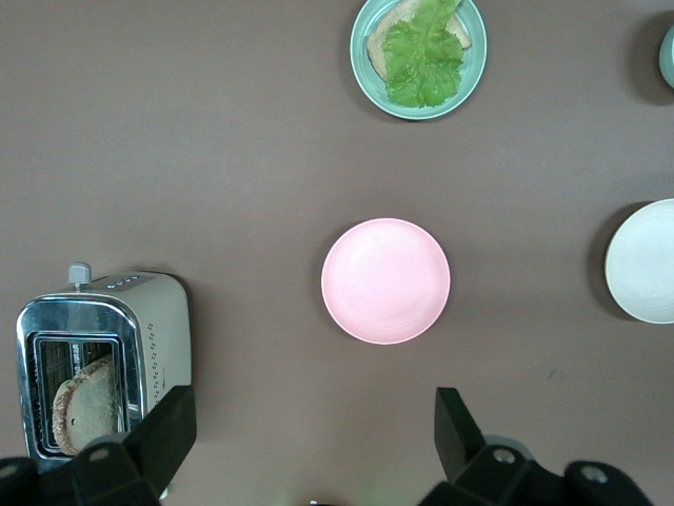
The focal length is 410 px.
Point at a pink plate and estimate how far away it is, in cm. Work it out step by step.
Position in the image: (384, 281)
Edges: (340, 326), (431, 236)
Apparent span = √((431 − 340)² + (326 − 236)²) = 128 px
Real span ≈ 19.8 cm
Distance = focal length × real span / apparent span = 410 × 19.8 / 128 = 63.4 cm
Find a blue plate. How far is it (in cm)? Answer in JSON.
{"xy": [471, 57], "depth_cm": 59.7}
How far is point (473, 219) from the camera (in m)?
0.644
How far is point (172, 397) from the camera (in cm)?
13.9
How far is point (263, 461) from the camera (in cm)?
69.4
